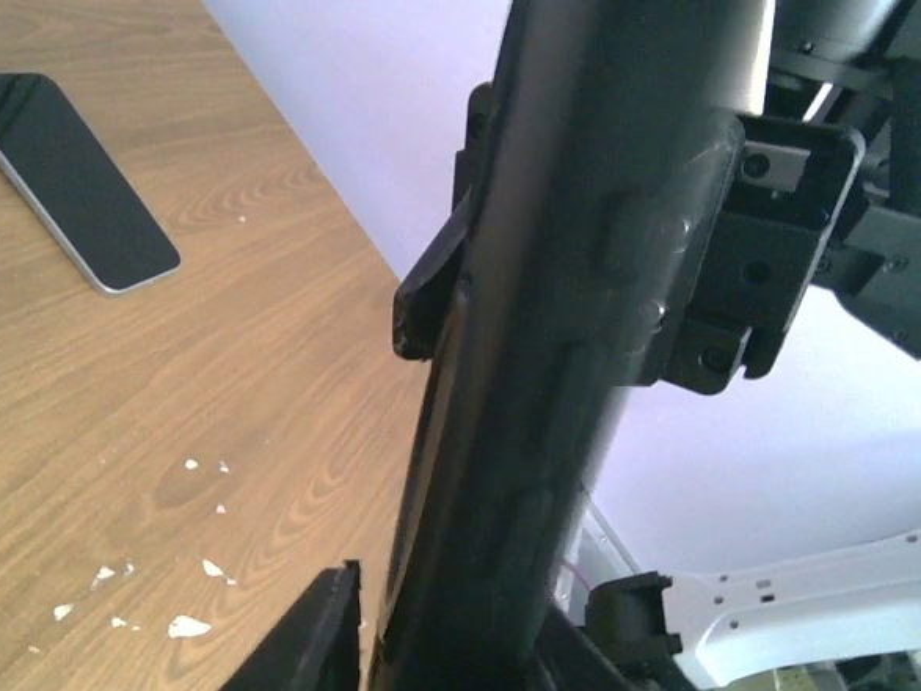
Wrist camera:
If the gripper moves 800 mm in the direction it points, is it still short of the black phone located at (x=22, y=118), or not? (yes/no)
No.
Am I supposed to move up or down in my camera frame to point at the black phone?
up
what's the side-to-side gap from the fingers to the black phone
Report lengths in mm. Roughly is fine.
236 left
